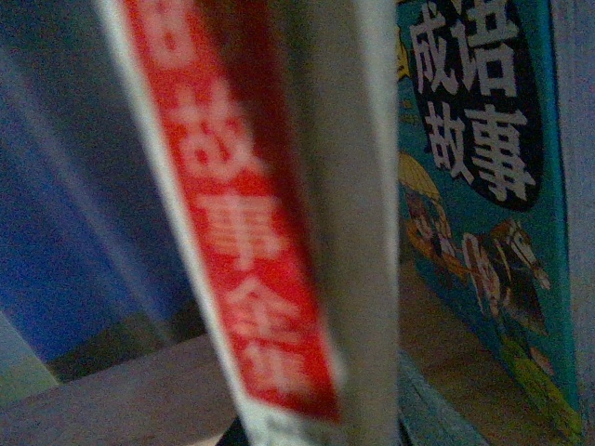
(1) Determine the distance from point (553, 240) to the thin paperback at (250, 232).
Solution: About 120 millimetres apart.
